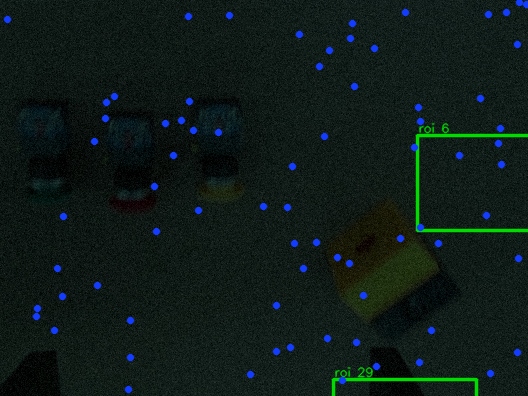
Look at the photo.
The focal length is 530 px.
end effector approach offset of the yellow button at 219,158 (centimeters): 26.1
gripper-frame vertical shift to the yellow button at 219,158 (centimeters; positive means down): -3.5
